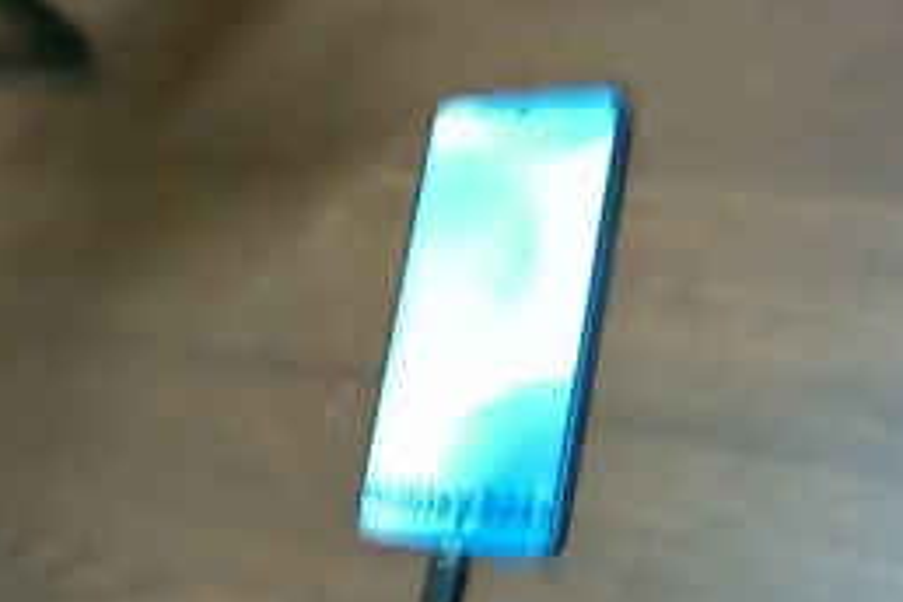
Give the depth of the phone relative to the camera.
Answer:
~15.5 in
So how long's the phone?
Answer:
~6.4 in
